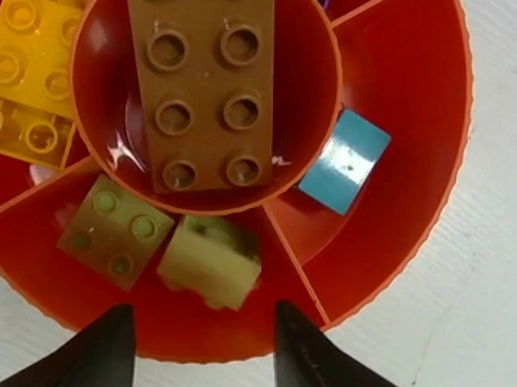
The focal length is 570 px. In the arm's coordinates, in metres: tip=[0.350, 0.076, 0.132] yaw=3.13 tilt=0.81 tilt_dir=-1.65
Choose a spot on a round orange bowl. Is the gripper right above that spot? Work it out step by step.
Round orange bowl: at (386, 55)
Going straight down, the gripper lands at: (201, 296)
Error right in the image ≈ 0.063 m
Error up in the image ≈ 0.078 m
Image right, in the arm's axes = (cos(yaw), sin(yaw)) = (cos(3.13), sin(3.13)) = (-1.000, 0.012)
Image up, in the arm's axes = (-sin(yaw), cos(yaw)) = (-0.012, -1.000)
Move = error right × image right + error up × image up = 0.063 × (-1.000, 0.012) + 0.078 × (-0.012, -1.000) = (-0.064, -0.077) m
Goal = tip + move = (0.350, 0.076) + (-0.064, -0.077) = (0.286, -0.001) m
Length of the move = √((-0.064)² + (-0.077)²) = 0.100 m
Lined up (within 0.02 m)? 0.100 ≥ 0.02, so no
